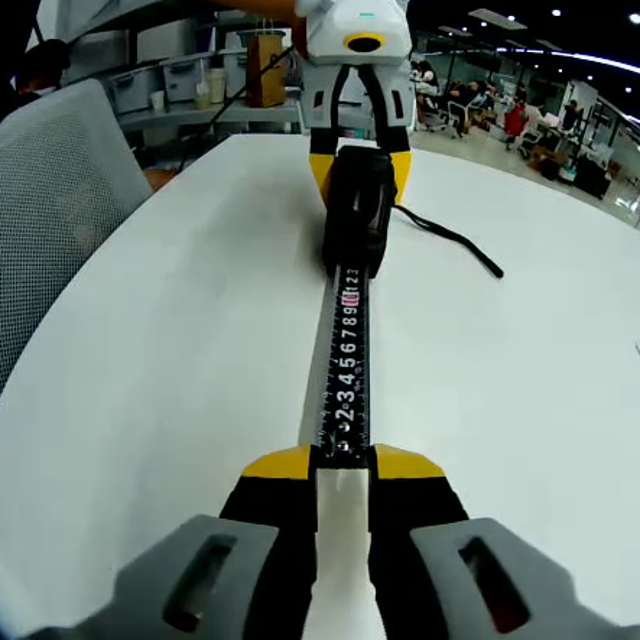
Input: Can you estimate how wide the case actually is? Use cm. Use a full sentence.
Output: The case measures 5 cm across.
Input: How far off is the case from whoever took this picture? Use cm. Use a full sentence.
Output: The case sits 20 cm from the camera.
